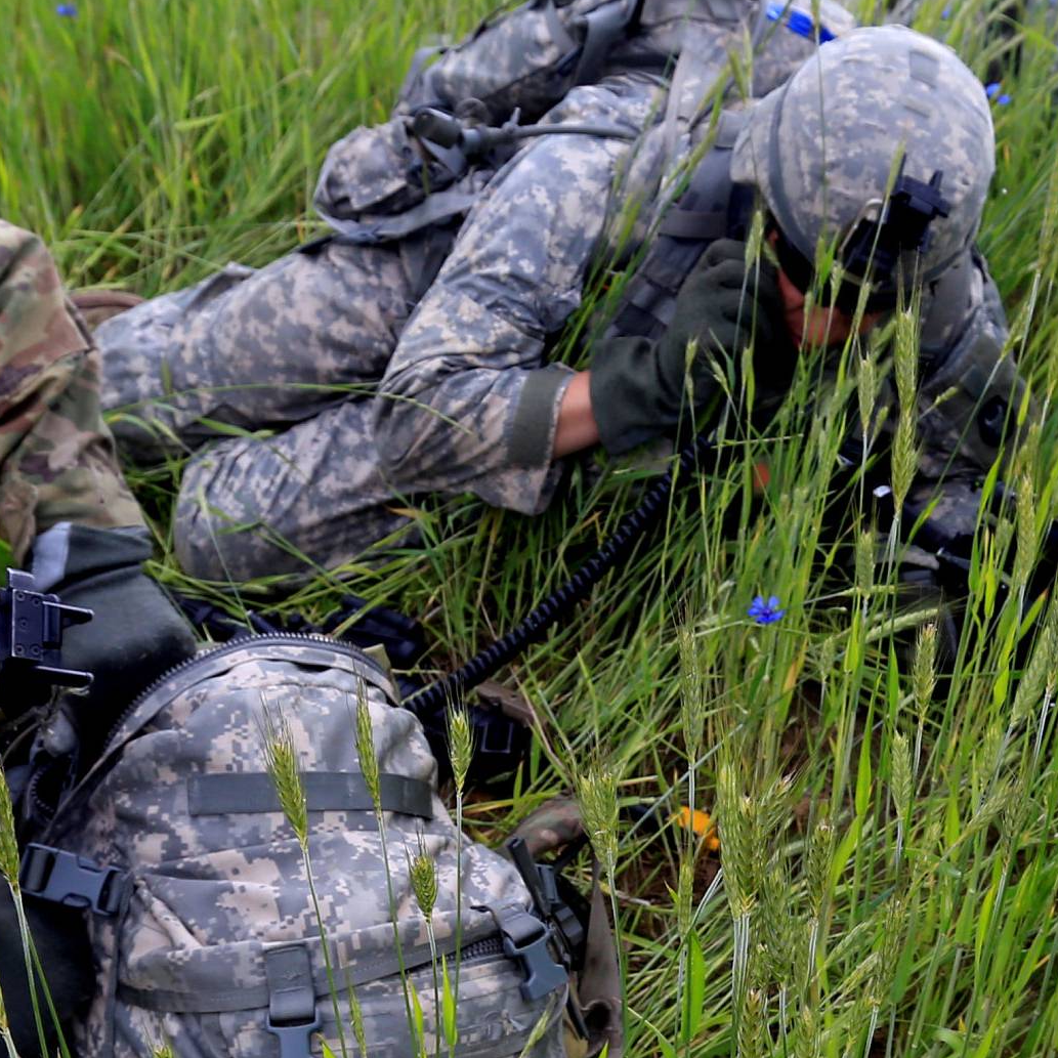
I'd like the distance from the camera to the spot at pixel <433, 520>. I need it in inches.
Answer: around 56 inches
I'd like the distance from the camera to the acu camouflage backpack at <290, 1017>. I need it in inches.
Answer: around 36 inches
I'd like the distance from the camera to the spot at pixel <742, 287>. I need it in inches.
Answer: around 51 inches
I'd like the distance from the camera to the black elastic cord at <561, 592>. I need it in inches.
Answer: around 51 inches
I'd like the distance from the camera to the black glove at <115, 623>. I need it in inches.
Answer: around 43 inches
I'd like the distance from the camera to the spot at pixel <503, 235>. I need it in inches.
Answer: around 57 inches
